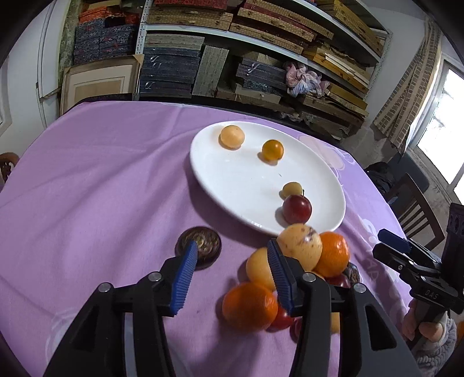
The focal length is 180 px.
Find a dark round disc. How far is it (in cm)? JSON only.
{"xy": [206, 238], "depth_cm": 16.5}
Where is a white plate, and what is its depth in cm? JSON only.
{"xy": [242, 184], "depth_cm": 25.7}
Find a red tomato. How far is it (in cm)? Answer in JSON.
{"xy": [282, 321], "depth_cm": 12.9}
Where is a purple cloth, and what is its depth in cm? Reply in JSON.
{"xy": [99, 200], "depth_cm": 17.6}
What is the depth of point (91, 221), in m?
0.157
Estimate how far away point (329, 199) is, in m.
0.270
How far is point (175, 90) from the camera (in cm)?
104.9
